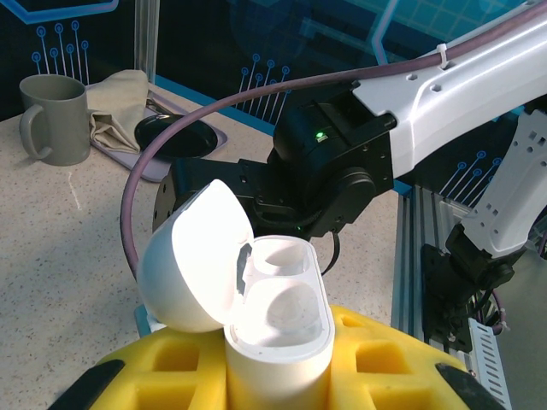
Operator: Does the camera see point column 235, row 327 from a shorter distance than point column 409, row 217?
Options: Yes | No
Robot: Yes
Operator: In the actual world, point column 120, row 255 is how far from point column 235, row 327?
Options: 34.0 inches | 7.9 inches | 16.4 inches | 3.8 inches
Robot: 16.4 inches
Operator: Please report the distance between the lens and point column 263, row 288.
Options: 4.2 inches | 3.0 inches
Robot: 3.0 inches
